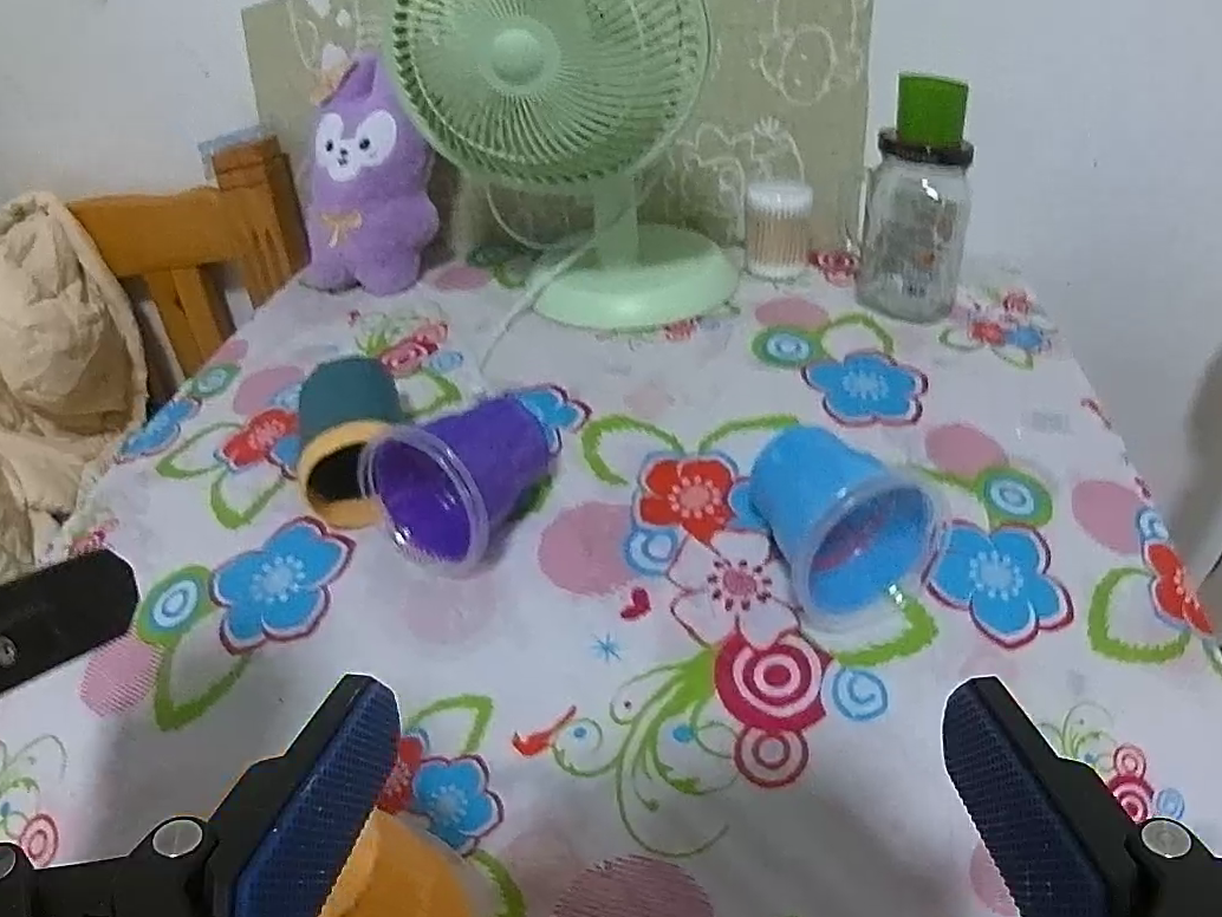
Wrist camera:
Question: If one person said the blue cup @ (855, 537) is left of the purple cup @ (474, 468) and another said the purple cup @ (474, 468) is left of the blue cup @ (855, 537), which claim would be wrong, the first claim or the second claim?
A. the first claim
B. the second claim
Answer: A.

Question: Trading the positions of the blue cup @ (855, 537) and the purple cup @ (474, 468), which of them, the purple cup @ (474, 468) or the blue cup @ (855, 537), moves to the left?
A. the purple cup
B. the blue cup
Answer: B.

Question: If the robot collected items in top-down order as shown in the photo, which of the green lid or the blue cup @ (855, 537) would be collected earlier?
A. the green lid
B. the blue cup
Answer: A.

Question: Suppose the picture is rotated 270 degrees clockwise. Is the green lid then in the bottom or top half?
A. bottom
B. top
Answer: B.

